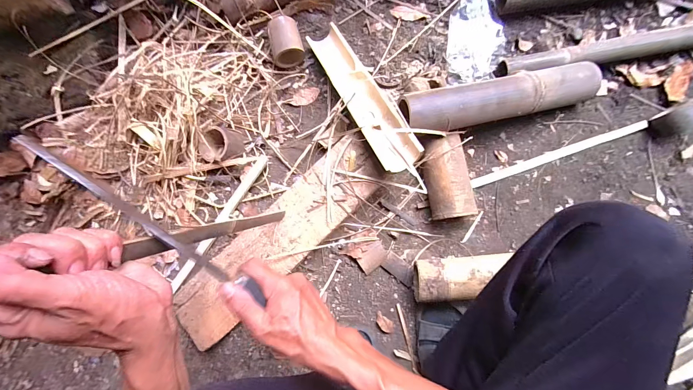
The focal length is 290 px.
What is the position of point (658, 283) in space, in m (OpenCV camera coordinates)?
(0.274, 0.077, 0.256)

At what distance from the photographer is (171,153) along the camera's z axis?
0.595 meters

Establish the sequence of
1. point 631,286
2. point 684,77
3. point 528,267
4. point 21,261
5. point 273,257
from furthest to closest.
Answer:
point 684,77
point 273,257
point 528,267
point 631,286
point 21,261

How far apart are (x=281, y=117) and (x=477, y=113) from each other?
0.405 meters

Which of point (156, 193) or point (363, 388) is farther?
point (156, 193)

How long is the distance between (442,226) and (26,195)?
944 mm

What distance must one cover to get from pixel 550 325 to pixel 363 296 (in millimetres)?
360

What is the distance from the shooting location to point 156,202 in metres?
0.617

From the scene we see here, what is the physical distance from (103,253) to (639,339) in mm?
464

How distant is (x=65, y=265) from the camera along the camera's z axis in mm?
201

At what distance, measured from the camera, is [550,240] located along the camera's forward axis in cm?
30.8

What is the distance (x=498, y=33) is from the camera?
63.5 cm

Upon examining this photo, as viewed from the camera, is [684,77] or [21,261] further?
[684,77]

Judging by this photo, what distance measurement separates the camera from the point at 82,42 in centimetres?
64.7

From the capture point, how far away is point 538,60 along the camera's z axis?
0.593 meters

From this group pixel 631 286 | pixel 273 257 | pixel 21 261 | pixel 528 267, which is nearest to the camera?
pixel 21 261

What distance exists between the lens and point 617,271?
26.3cm

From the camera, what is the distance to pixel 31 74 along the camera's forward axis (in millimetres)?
612

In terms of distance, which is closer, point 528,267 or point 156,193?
point 528,267

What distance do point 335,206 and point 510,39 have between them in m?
0.547

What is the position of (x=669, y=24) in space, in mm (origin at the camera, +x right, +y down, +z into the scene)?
(707, -373, 639)

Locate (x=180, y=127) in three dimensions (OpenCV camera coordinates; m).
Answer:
(-0.328, -0.134, 0.575)

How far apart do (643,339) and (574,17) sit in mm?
712
